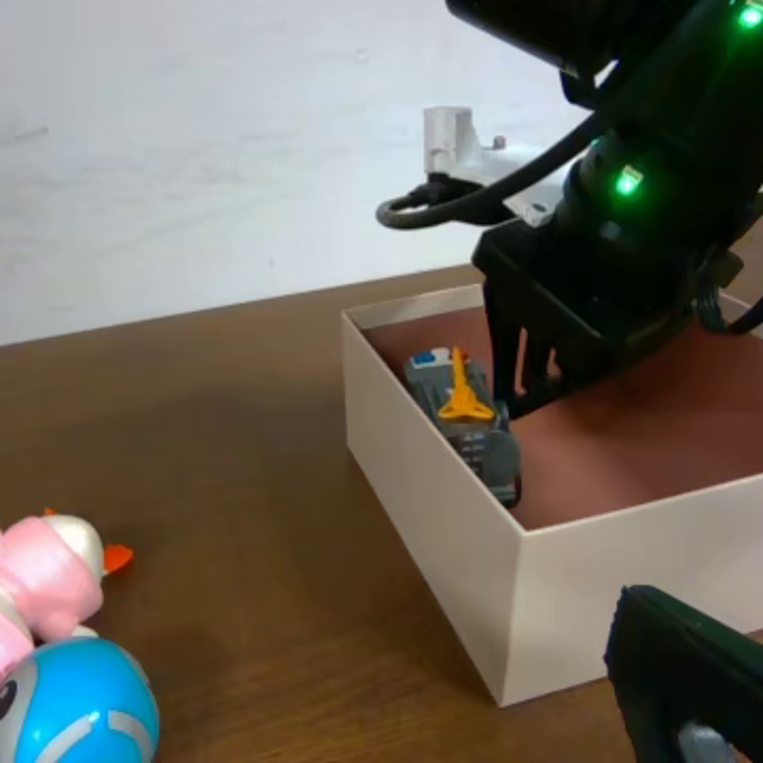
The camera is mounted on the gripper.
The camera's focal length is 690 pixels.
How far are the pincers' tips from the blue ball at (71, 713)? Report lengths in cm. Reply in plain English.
Straight-line range from the fingertips to the blue ball at (71, 713): 16.0 centimeters.
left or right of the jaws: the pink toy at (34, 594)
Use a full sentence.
Relative to the gripper, the pink toy at (34, 594) is on the left.
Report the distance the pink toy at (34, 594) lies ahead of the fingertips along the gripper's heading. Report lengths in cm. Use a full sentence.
In the pointing direction, the distance still to close between the jaws and the pink toy at (34, 594) is 15.6 centimeters.
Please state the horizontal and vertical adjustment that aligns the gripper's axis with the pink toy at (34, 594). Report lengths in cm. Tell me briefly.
Move the gripper 10.9 centimeters left and 14.1 centimeters down.
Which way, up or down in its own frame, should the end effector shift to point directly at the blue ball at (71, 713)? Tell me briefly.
Go down.
